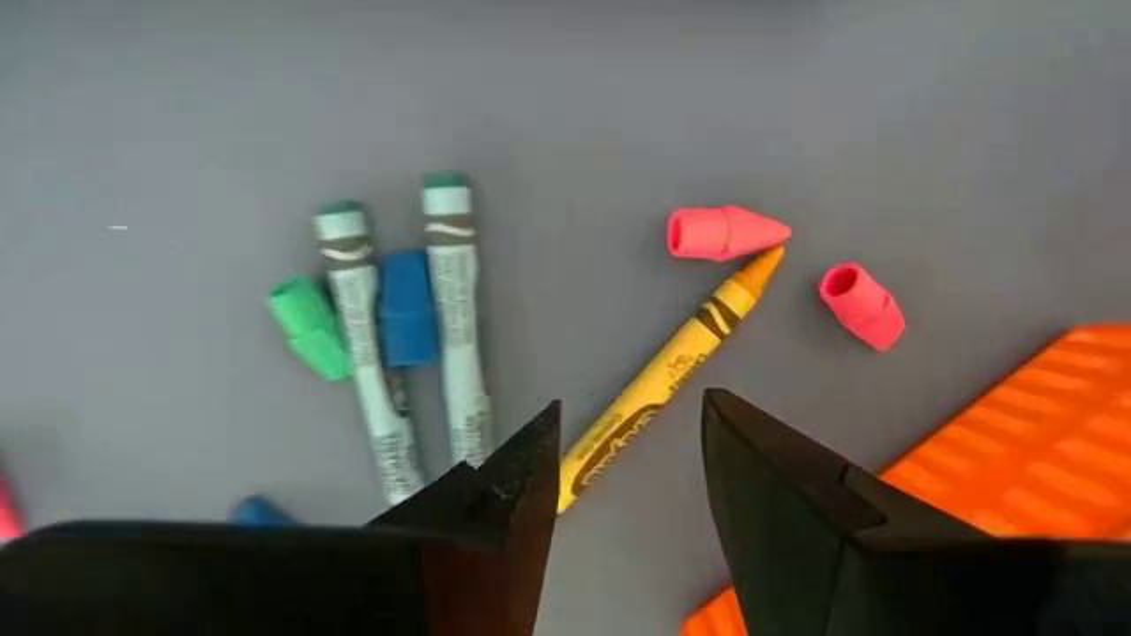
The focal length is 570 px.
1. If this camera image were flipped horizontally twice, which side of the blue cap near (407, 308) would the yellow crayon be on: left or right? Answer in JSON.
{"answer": "right"}
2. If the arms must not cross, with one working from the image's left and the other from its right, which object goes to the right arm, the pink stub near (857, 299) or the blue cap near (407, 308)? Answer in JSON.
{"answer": "the pink stub"}
